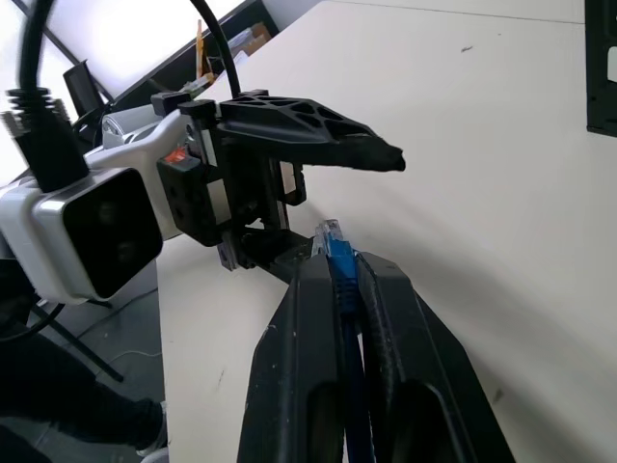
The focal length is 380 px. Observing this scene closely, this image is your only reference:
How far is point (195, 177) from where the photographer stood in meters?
0.15

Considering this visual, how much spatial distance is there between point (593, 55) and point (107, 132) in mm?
258

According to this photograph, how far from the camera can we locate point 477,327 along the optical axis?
17.6 cm

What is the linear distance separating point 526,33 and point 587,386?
273mm

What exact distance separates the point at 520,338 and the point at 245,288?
17.4 centimetres

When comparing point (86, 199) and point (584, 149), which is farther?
point (584, 149)

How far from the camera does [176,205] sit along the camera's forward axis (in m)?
0.17

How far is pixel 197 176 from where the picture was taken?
0.508 feet

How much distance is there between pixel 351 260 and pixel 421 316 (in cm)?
3.0

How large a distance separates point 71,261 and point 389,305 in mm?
117

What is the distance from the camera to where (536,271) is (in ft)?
0.59

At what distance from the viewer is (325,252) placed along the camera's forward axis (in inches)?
4.01

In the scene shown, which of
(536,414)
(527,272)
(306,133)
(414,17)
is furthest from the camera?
(414,17)

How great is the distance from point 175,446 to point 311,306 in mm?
203

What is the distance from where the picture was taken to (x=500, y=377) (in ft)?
0.52

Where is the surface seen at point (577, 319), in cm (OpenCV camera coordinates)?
(11.5, 3.7, 15.8)

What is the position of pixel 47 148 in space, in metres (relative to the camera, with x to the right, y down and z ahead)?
(-0.089, -0.029, 0.131)

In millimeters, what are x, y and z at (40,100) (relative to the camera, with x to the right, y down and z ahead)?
(-88, -44, 125)

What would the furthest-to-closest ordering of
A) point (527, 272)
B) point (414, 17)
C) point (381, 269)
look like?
point (414, 17)
point (527, 272)
point (381, 269)

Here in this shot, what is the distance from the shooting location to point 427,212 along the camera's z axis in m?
0.23

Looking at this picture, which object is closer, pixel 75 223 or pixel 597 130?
pixel 75 223

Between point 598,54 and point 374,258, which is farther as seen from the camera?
point 598,54

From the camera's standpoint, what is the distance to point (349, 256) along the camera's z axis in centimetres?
9.7
